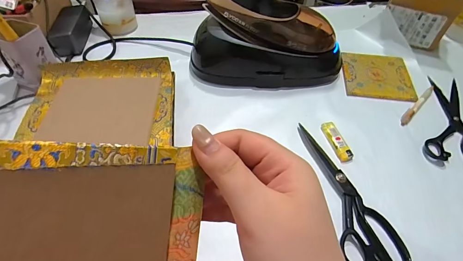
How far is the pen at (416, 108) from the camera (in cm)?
52.7
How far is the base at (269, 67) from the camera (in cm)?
54.9
